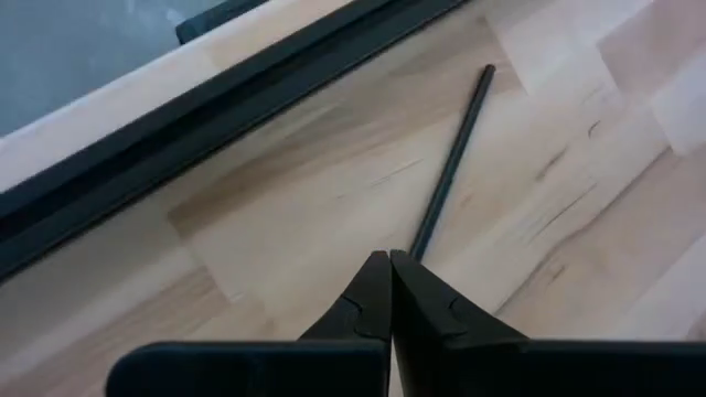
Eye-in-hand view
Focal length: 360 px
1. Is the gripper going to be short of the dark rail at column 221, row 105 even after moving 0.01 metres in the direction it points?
Yes
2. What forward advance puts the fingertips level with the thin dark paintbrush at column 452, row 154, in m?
About 0.069 metres.
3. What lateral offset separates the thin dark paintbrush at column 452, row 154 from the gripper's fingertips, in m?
About 0.035 metres right, I think.
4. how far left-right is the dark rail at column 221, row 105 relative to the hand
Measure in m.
0.058 metres left or so.
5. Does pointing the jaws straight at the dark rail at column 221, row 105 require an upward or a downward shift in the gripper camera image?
The answer is up.
